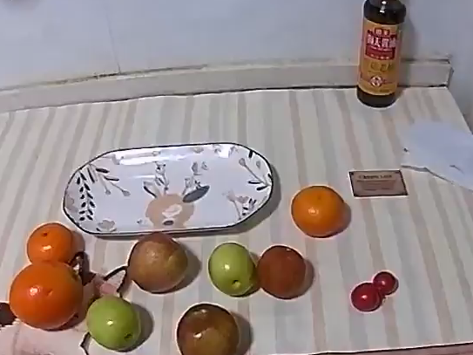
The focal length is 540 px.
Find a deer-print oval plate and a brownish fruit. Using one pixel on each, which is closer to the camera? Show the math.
Deer-print oval plate: pixel (209, 187), depth ≈ 71.7 cm
Brownish fruit: pixel (209, 332), depth ≈ 52.2 cm
Compare the depths: 52.2 < 71.7
Closer: brownish fruit
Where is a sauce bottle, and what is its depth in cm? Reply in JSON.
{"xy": [383, 13], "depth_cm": 71.3}
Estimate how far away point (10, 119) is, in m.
0.848
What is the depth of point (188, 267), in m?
0.639
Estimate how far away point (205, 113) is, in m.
0.834
